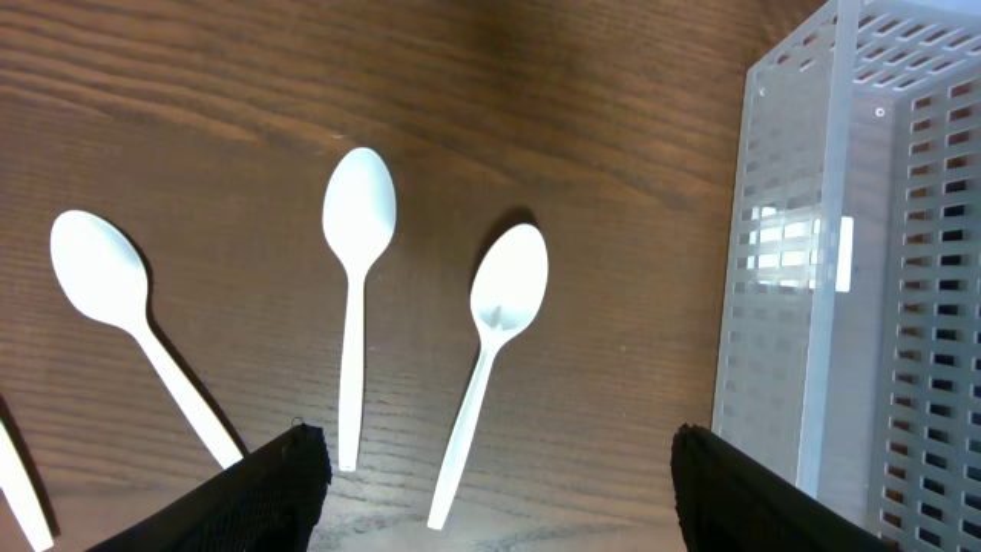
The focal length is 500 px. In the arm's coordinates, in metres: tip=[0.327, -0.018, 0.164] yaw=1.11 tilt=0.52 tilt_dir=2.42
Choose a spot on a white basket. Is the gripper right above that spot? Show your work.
White basket: pixel (849, 396)
Spot straight below the gripper: (444, 355)
Error right in the image ~ 0.245 m
Error up in the image ~ -0.027 m
Image right, in the arm's axes = (cos(yaw), sin(yaw)) = (cos(1.11), sin(1.11)) = (0.445, 0.896)
Image up, in the arm's axes = (-sin(yaw), cos(yaw)) = (-0.896, 0.445)
Move = error right * image right + error up * image up = 0.245 * (0.445, 0.896) + (-0.027) * (-0.896, 0.445) = (0.133, 0.208) m
Target = tip + move = (0.327, -0.018) + (0.133, 0.208) = (0.460, 0.190) m
Distance to move = sqrt(0.133**2 + 0.208**2) = 0.247 m
Lined up (within 0.02 m)? 0.247 >= 0.02, so no
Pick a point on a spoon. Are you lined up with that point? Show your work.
Spoon: pixel (512, 273)
Spot straight below the gripper: (444, 355)
Error right in the image ~ 0.034 m
Error up in the image ~ 0.044 m
Image right, in the arm's axes = (cos(yaw), sin(yaw)) = (cos(1.11), sin(1.11)) = (0.445, 0.896)
Image up, in the arm's axes = (-sin(yaw), cos(yaw)) = (-0.896, 0.445)
Move = error right * image right + error up * image up = 0.034 * (0.445, 0.896) + 0.044 * (-0.896, 0.445) = (-0.024, 0.050) m
Target = tip + move = (0.327, -0.018) + (-0.024, 0.050) = (0.303, 0.032) m
Distance to move = sqrt((-0.024)**2 + 0.050**2) = 0.055 m
Lined up (within 0.02 m)? 0.055 >= 0.02, so no
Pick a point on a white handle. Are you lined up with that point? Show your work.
White handle: pixel (192, 404)
Spot straight below the gripper: (444, 355)
Error right in the image ~ -0.127 m
Error up in the image ~ -0.025 m
Image right, in the arm's axes = (cos(yaw), sin(yaw)) = (cos(1.11), sin(1.11)) = (0.445, 0.896)
Image up, in the arm's axes = (-sin(yaw), cos(yaw)) = (-0.896, 0.445)
Move = error right * image right + error up * image up = -0.127 * (0.445, 0.896) + (-0.025) * (-0.896, 0.445) = (-0.034, -0.125) m
Target = tip + move = (0.327, -0.018) + (-0.034, -0.125) = (0.293, -0.143) m
Distance to move = sqrt((-0.034)**2 + (-0.125)**2) = 0.130 m
Lined up (within 0.02 m)? 0.130 >= 0.02, so no
